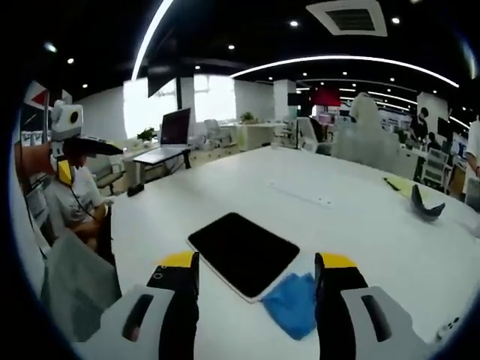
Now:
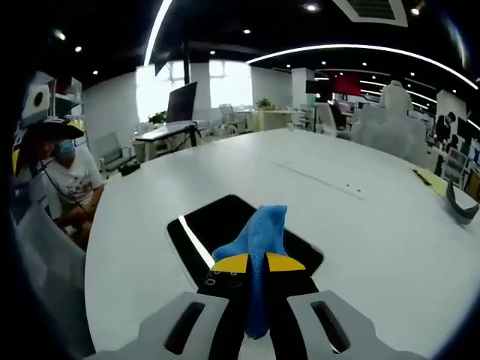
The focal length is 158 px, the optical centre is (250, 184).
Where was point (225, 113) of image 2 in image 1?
[210, 128]
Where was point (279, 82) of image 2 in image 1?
[261, 94]
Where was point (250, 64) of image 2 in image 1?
[233, 78]
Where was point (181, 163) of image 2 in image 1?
[182, 185]
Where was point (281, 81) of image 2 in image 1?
[264, 93]
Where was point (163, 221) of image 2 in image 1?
[182, 235]
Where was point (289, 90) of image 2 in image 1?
[272, 102]
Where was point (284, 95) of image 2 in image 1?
[267, 107]
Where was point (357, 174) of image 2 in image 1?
[330, 188]
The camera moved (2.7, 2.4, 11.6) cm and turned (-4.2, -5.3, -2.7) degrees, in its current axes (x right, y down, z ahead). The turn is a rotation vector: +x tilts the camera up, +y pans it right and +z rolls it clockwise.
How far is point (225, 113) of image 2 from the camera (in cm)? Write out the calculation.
In image 1: (210, 128)
Lens distortion: too large to triangulate
Depth: about 385.7 cm
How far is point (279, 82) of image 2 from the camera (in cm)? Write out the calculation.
In image 1: (261, 94)
Lens distortion: too large to triangulate
Depth: about 546.6 cm
